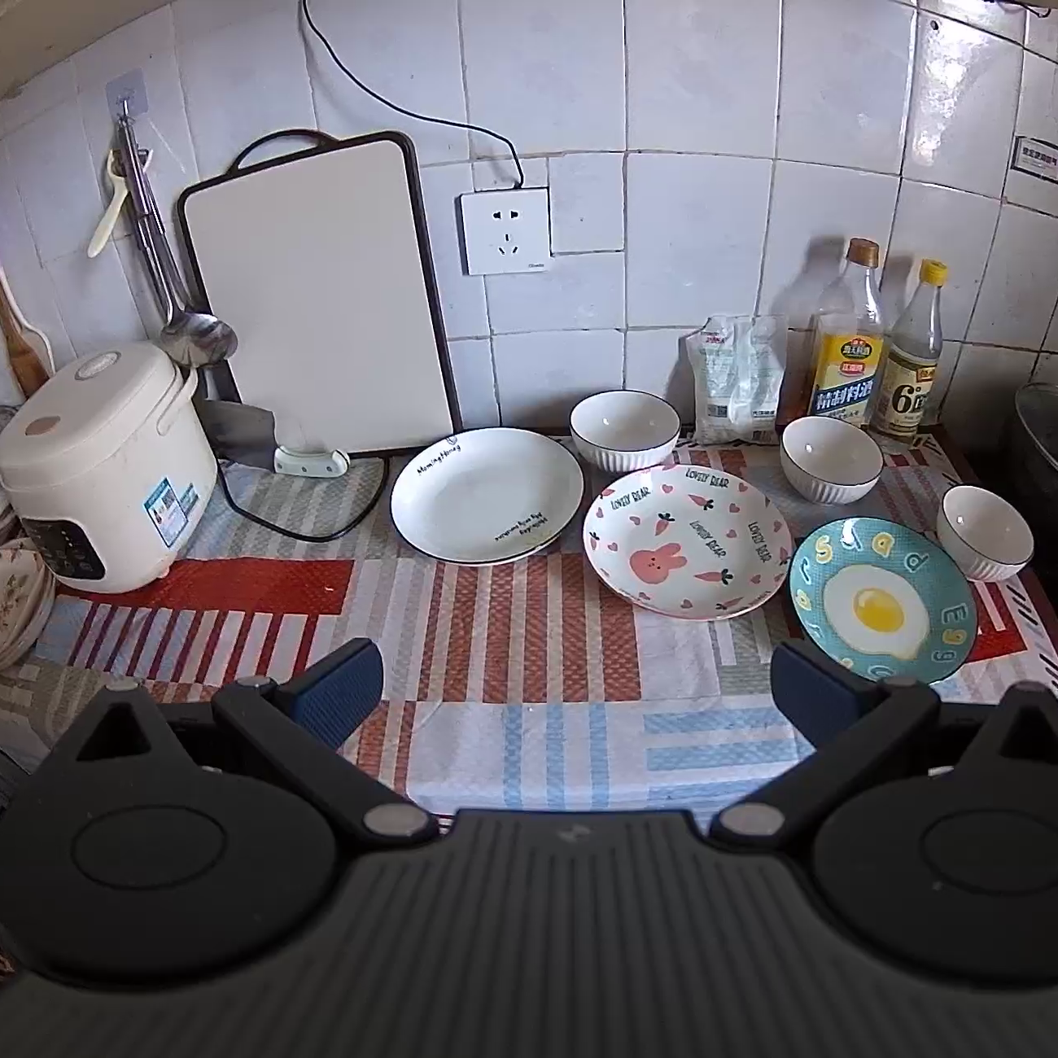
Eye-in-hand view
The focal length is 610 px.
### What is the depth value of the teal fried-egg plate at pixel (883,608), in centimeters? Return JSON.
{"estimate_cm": 51.6}

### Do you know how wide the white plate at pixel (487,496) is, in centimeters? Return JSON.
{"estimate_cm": 20.1}

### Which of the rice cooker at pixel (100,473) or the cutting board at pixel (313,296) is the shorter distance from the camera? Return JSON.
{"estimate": "rice cooker"}

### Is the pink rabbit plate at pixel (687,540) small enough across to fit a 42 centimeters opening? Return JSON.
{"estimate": true}

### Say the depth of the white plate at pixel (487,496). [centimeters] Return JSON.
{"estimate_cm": 65.4}

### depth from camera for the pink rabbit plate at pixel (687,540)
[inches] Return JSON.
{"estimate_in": 23.4}

